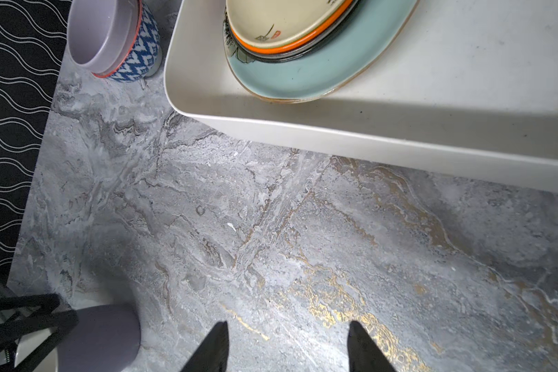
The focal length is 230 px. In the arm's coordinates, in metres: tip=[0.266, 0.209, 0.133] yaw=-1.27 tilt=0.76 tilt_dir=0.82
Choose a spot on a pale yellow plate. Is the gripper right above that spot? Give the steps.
Pale yellow plate: pixel (269, 23)
Where the gripper would land: (344, 286)
Gap right in the image ≈ -0.050 m
Gap up in the image ≈ 0.228 m
Image right, in the arm's axes = (cos(yaw), sin(yaw)) = (cos(-1.27), sin(-1.27)) = (0.296, -0.955)
Image up, in the arm's axes = (-sin(yaw), cos(yaw)) = (0.955, 0.296)
Move = gap right × image right + gap up × image up = -0.050 × (0.296, -0.955) + 0.228 × (0.955, 0.296) = (0.203, 0.115) m
Goal = tip + move = (0.266, 0.209) + (0.203, 0.115) = (0.469, 0.324) m
Distance to move = √(0.203² + 0.115²) = 0.233 m
Lined up (within 0.02 m)? 0.233 ≥ 0.02, so no
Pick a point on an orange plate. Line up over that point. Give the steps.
Orange plate: pixel (336, 15)
Where the gripper would land: (344, 286)
Gap right in the image ≈ 0.014 m, ignoring height (the point only appears left of the landing spot because of the viewpoint)
Gap up in the image ≈ 0.201 m
Image right, in the arm's axes = (cos(yaw), sin(yaw)) = (cos(-1.27), sin(-1.27)) = (0.296, -0.955)
Image up, in the arm's axes = (-sin(yaw), cos(yaw)) = (0.955, 0.296)
Move = gap right × image right + gap up × image up = 0.014 × (0.296, -0.955) + 0.201 × (0.955, 0.296) = (0.196, 0.046) m
Goal = tip + move = (0.266, 0.209) + (0.196, 0.046) = (0.462, 0.255) m
Distance to move = √(0.196² + 0.046²) = 0.201 m
Lined up before moving (within 0.02 m)? 0.201 ≥ 0.02, so no
